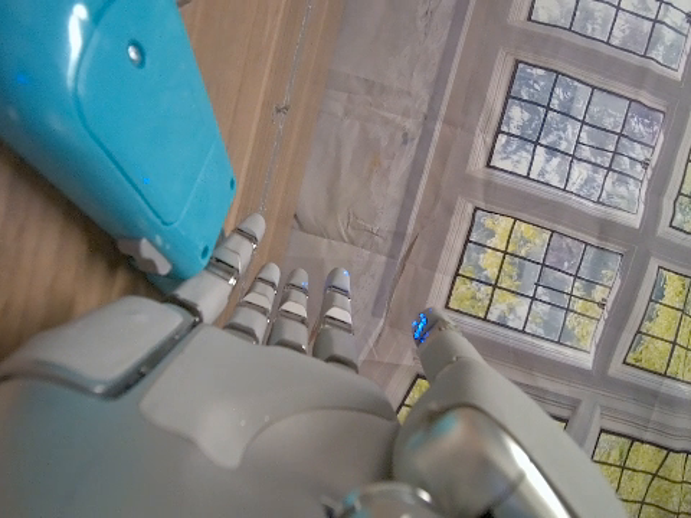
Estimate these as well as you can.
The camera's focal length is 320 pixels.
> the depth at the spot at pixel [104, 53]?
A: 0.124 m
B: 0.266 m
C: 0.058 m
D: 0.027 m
C
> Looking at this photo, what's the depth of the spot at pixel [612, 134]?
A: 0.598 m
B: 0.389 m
A
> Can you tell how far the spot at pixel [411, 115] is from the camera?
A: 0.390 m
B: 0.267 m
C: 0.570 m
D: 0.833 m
C
